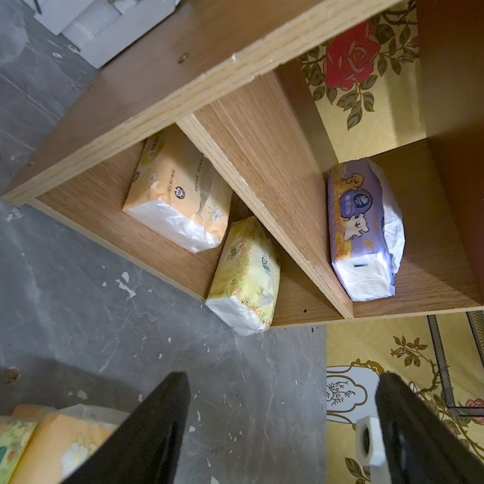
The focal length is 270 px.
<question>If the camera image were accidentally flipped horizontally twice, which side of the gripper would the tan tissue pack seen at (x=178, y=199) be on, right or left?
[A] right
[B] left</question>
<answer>[B]</answer>
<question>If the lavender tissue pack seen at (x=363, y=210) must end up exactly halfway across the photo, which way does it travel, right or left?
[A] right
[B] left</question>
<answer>[B]</answer>
